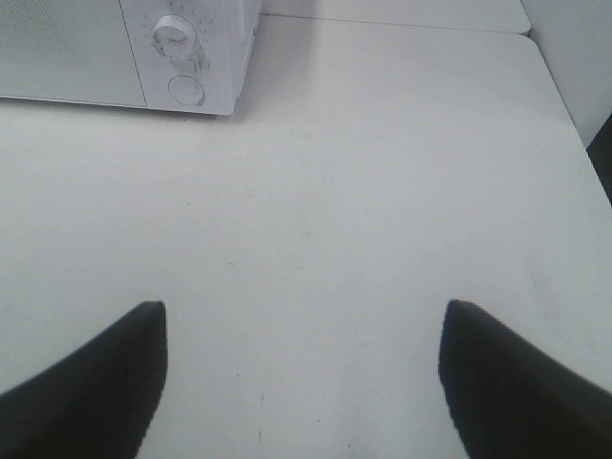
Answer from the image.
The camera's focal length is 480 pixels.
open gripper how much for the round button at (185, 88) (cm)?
3.5 centimetres
